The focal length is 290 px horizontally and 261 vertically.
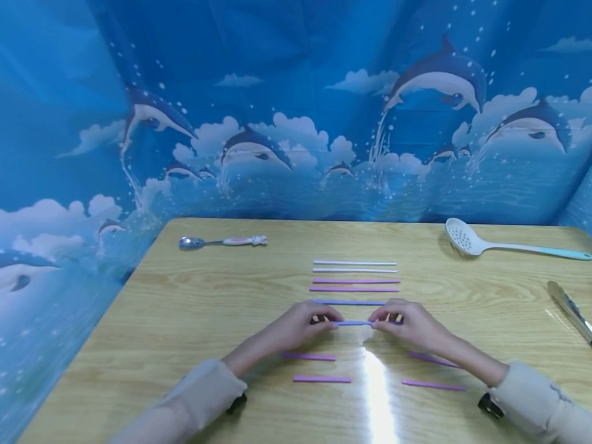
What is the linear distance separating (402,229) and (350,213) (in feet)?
0.439

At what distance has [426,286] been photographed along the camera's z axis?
54.6cm

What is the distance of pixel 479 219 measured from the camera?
27.24 inches

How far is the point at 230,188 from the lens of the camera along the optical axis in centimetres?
71.1

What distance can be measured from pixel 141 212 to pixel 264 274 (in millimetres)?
284

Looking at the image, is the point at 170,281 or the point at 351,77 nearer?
the point at 351,77

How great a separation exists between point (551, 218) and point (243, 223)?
0.766m

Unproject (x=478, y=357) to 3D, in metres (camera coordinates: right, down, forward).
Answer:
(0.234, 0.194, 0.350)

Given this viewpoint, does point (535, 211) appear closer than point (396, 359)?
No

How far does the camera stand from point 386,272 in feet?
1.897

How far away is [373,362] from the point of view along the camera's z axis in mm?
452

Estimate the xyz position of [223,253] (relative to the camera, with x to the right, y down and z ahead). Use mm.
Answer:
(-155, 75, 663)

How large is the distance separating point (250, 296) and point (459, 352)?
368 mm

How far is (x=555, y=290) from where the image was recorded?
1.609 feet

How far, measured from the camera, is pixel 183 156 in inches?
26.41

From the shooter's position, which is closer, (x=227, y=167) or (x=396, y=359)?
(x=396, y=359)

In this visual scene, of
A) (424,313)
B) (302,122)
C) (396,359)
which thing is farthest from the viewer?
(302,122)

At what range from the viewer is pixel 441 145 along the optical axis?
53.0 cm

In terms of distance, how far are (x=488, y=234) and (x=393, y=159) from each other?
0.296m

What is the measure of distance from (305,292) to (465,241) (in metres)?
0.368

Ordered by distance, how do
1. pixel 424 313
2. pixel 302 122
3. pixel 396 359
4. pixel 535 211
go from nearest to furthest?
1. pixel 424 313
2. pixel 396 359
3. pixel 302 122
4. pixel 535 211

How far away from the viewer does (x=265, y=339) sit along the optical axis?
15.88 inches

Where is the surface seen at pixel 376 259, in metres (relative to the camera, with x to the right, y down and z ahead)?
(0.170, 0.089, 0.603)
